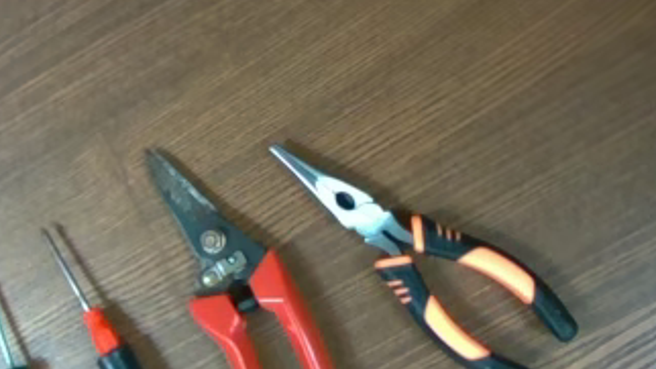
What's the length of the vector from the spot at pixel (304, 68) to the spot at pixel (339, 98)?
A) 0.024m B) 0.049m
A
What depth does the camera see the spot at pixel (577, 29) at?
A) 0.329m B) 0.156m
A
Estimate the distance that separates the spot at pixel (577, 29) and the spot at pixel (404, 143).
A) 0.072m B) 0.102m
B
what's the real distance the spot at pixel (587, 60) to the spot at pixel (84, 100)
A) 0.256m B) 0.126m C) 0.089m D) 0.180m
A
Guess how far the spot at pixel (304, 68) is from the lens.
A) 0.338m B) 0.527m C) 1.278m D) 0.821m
A
